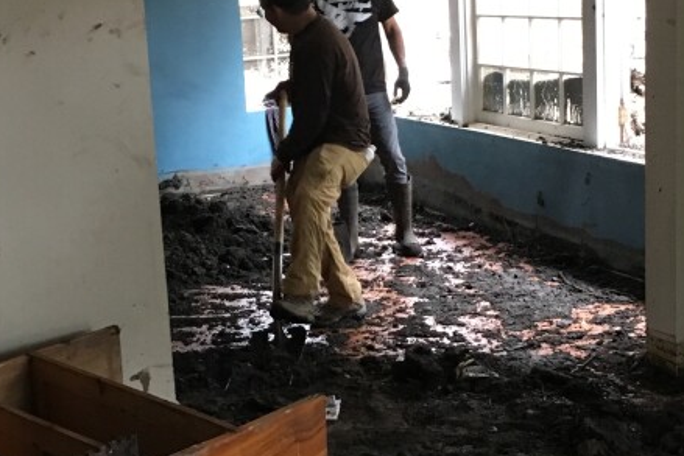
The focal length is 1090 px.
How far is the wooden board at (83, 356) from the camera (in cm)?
294.9
